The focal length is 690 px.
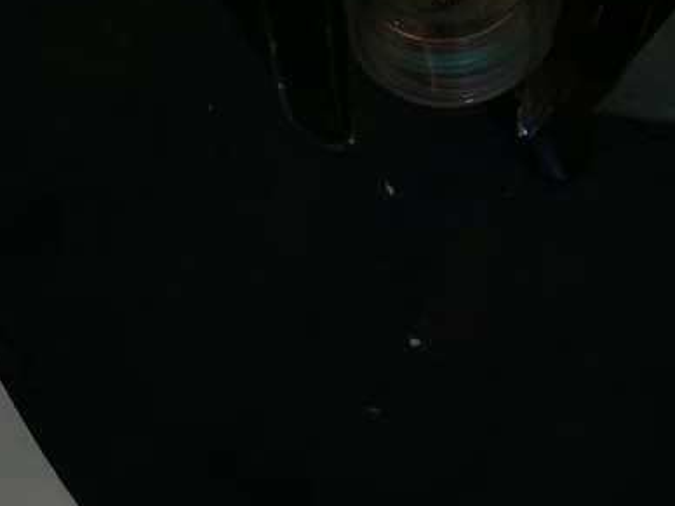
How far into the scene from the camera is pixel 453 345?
0.665 metres

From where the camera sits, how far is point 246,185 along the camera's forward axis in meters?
0.663

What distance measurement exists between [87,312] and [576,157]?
481mm

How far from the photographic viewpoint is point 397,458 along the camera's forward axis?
0.662 m

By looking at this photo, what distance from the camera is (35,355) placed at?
0.669 m

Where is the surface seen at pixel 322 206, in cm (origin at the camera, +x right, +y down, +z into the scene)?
(-1.2, -4.5, 66.4)

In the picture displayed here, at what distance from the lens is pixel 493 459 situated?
0.656 meters

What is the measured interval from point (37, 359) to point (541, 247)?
478 millimetres

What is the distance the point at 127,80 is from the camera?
2.175 ft

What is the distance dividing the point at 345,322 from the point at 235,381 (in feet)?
0.375

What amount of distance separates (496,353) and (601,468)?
0.459ft

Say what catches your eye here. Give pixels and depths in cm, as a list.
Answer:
- black mat (341, 359): 66.8 cm

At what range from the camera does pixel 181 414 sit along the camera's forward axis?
2.193 feet

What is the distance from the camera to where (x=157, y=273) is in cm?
66.6

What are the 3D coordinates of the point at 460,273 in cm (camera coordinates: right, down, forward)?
(11.8, 1.9, 66.7)
